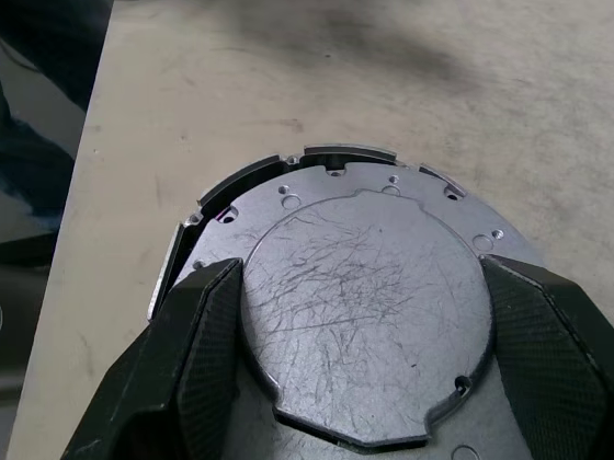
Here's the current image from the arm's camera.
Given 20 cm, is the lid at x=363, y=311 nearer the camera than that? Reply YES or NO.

YES

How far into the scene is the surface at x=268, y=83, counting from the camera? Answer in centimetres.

18.8 cm

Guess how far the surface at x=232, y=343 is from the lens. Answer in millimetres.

91 mm

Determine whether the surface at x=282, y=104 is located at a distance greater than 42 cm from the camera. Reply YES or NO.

NO

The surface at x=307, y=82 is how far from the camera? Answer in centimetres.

18.7 cm

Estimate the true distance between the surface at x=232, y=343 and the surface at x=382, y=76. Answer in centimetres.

13.7 cm

